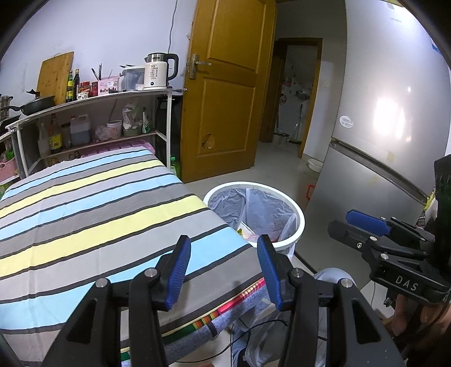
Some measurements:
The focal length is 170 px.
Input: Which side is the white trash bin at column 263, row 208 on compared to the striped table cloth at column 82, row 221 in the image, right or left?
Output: right
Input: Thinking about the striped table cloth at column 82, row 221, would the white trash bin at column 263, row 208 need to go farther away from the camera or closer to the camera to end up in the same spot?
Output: closer
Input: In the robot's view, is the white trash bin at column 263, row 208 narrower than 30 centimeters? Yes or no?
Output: yes
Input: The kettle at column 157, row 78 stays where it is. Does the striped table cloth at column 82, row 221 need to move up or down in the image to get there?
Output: up
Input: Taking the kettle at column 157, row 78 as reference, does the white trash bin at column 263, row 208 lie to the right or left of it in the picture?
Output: right
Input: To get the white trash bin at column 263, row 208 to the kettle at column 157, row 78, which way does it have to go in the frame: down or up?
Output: up
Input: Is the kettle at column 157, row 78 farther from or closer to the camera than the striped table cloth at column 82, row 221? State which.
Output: farther
